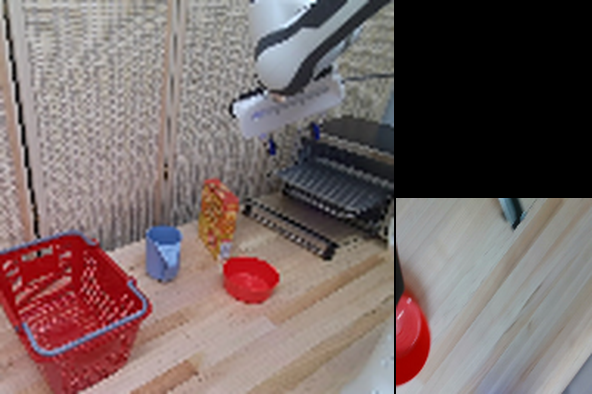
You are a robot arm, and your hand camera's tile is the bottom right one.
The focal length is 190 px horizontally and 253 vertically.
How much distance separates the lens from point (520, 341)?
0.452m

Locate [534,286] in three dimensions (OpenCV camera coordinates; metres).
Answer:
(0.090, -0.016, 0.420)

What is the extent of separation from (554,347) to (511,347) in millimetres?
130

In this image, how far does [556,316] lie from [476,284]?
22.2cm

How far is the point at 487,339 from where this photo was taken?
414mm

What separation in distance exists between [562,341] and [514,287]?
0.201 metres

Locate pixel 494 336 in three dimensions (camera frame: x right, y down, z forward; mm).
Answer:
(1, 68, 420)

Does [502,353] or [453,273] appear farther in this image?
[502,353]

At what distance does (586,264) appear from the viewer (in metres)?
0.461

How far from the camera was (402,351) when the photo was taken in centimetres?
34.8

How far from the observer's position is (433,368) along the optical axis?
38.6 centimetres

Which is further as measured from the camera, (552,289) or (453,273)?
(552,289)

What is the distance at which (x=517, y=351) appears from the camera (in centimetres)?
45.8

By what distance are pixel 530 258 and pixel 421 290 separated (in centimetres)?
21.8

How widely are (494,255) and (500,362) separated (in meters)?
0.196

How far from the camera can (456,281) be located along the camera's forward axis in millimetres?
351

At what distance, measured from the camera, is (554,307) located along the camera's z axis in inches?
18.15

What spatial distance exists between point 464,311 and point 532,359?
0.710 feet

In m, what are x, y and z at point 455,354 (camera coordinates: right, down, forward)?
(-0.082, 0.093, 0.395)

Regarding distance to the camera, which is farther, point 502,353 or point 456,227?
point 502,353

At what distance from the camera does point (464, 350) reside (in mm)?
400
